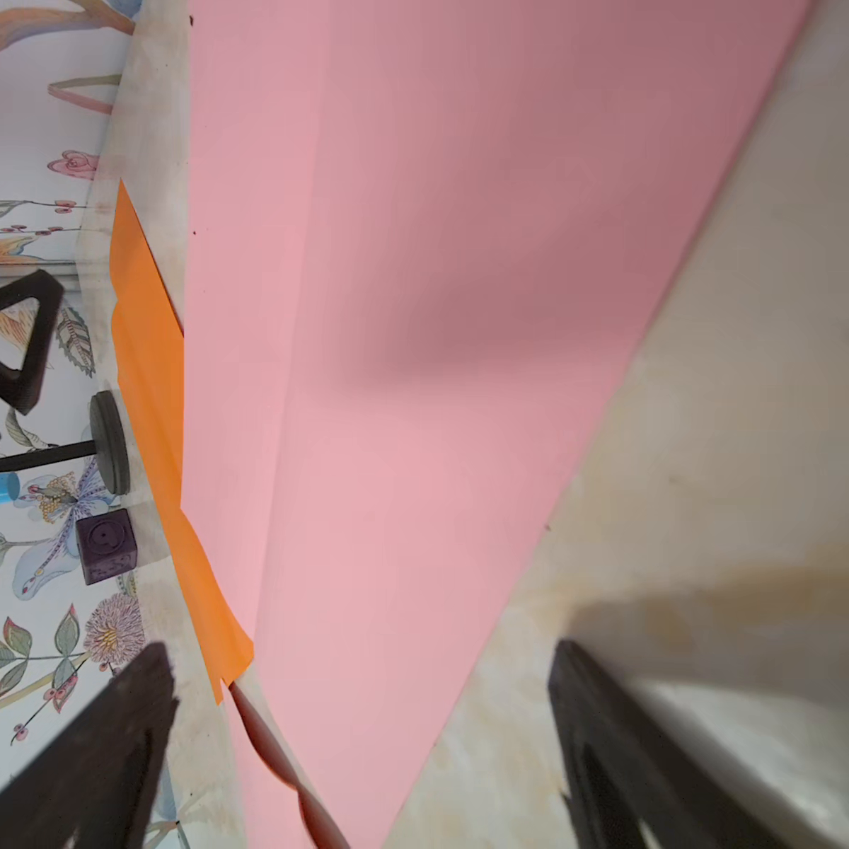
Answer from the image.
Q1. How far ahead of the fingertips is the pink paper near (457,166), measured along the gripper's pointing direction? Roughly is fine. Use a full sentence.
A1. Looking down the gripper's axis, the fingertips are behind the pink paper near (457,166) by 0.05 meters.

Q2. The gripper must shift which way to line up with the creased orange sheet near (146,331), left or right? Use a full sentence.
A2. With the gripper as reference, the creased orange sheet near (146,331) sits to the left.

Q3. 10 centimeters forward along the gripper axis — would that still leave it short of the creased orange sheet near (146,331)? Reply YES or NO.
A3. YES.

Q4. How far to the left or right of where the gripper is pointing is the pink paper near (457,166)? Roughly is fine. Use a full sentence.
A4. The horizontal offset in the image from the tool tip to the pink paper near (457,166) is 0.02 meters to the right.

